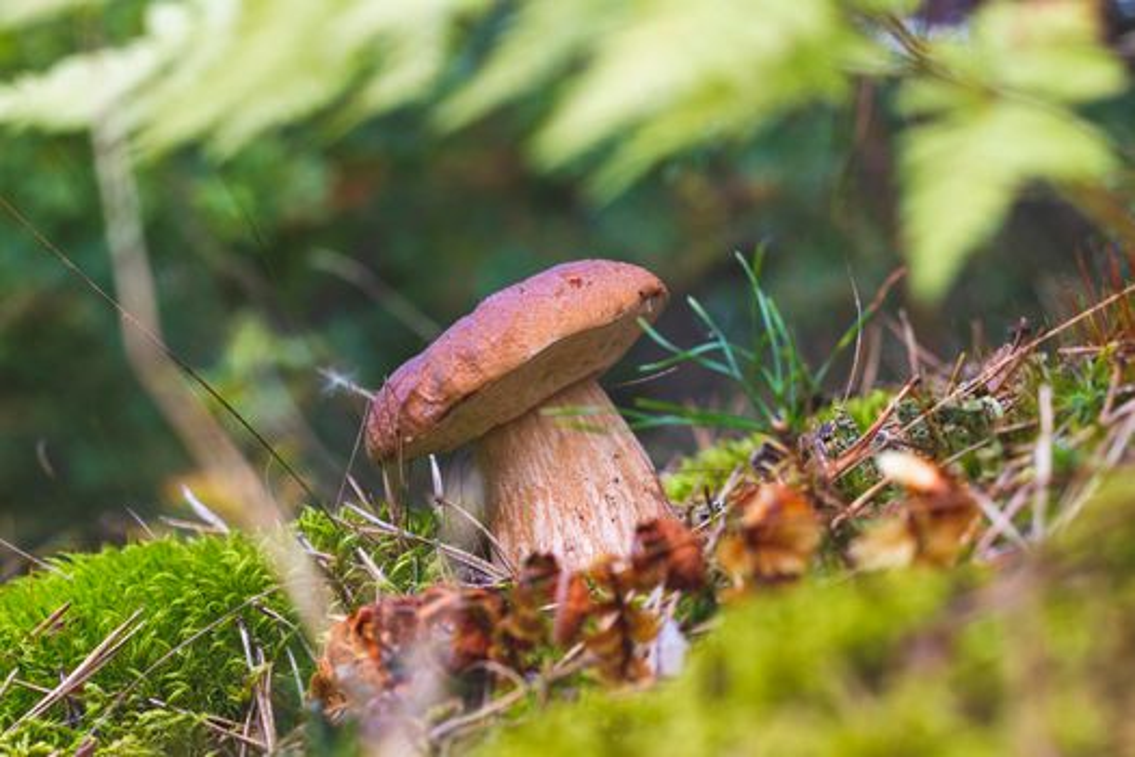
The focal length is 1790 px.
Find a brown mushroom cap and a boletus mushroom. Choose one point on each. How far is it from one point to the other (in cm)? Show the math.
Brown mushroom cap: at (513, 355), depth ≈ 52.9 cm
Boletus mushroom: at (517, 399), depth ≈ 56.3 cm
Difference in the image plane ≈ 1.3 cm
Depth difference = 56.3 − 52.9 = 3.4 cm
Straight-line distance = √(difference in the image plane² + depth difference²) = √(1.3² + 3.4²) = 3.6 cm
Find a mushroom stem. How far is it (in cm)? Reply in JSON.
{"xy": [567, 481], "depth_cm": 57.0}
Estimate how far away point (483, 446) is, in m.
0.587
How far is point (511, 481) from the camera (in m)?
0.577
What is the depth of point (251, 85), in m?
0.413
